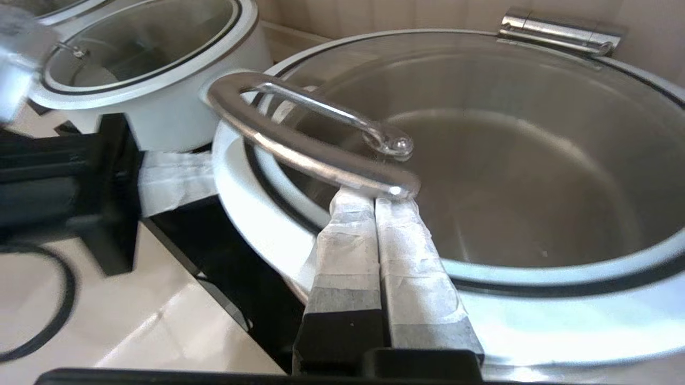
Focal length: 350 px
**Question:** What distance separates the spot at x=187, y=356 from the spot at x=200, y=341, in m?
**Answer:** approximately 0.016 metres

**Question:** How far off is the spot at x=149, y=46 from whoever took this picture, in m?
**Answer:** approximately 0.577 metres

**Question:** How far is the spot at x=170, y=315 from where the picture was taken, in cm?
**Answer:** approximately 34.3 centimetres

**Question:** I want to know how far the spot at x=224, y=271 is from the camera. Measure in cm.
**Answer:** approximately 37.0 centimetres

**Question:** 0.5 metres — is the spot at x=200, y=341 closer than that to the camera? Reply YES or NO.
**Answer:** YES

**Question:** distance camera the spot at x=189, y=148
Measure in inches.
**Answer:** approximately 19.1 inches

